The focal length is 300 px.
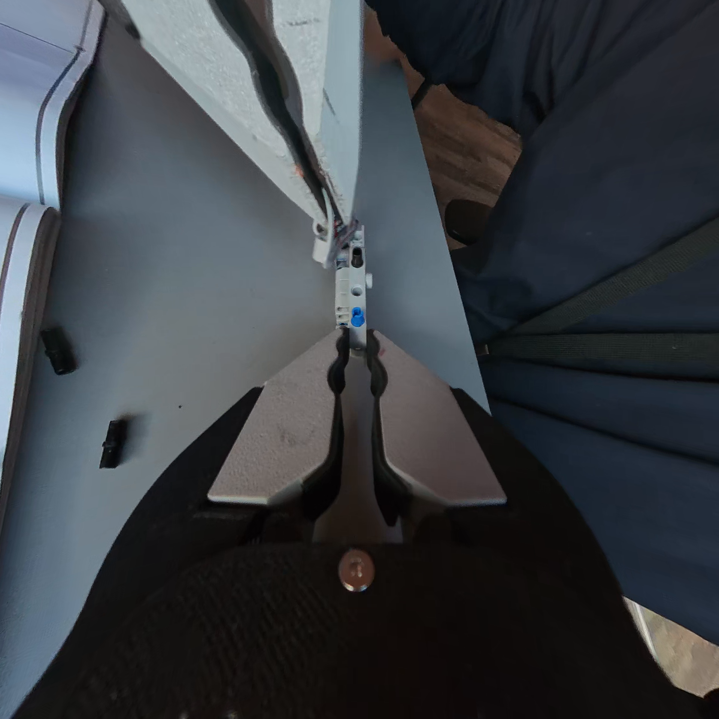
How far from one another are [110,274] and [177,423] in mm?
68

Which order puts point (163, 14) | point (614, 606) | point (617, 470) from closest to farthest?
point (614, 606) < point (163, 14) < point (617, 470)

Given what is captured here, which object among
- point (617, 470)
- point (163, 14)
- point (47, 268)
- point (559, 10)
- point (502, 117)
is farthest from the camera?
point (502, 117)

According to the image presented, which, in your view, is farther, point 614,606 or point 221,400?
point 221,400

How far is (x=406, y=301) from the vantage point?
0.682ft

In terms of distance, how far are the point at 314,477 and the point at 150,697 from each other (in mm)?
38

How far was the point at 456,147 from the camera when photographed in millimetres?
2010

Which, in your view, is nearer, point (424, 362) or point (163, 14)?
point (163, 14)

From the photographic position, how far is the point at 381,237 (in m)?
0.215

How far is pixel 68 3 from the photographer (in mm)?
150

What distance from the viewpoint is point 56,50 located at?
138 mm

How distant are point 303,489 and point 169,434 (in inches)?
3.13

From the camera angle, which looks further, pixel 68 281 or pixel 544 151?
pixel 544 151

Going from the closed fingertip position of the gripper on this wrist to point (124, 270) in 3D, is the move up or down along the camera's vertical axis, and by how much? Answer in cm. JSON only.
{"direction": "up", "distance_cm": 2.2}

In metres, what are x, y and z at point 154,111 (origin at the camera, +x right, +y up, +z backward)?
(-0.107, 0.129, -0.157)

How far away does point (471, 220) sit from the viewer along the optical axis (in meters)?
0.447

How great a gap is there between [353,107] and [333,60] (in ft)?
0.034

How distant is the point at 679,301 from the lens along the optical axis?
0.556 ft

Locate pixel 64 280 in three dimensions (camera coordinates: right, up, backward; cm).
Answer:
(-11.4, 3.0, -11.6)

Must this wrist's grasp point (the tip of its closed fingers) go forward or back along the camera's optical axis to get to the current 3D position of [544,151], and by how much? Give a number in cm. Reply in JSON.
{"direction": "forward", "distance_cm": 7.6}

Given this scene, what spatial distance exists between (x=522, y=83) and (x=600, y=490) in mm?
331

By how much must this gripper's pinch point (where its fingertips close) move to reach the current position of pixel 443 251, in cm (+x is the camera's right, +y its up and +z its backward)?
(6.9, 7.4, -9.6)

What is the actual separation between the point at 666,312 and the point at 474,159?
2421 millimetres

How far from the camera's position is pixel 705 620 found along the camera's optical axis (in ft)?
0.541

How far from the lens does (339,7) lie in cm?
6.8

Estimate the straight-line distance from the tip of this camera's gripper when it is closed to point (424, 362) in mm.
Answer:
65

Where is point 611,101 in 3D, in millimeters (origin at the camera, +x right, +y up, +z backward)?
(165, 168, -197)
